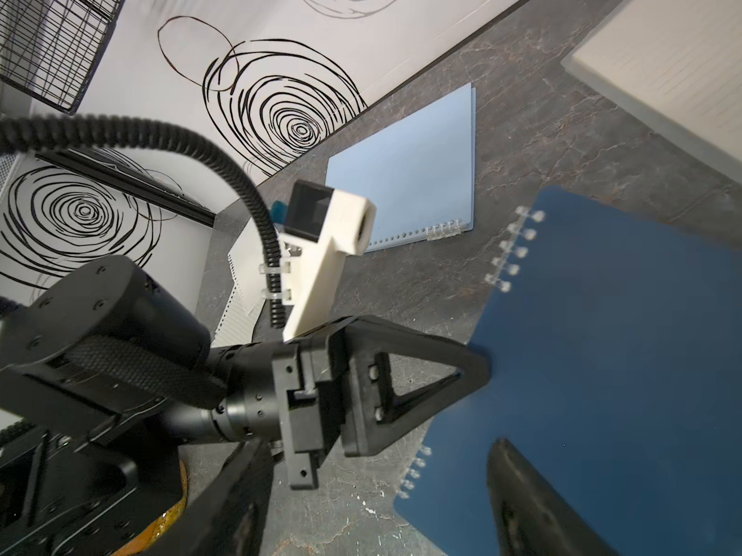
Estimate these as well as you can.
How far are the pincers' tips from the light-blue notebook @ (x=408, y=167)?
38.0 cm
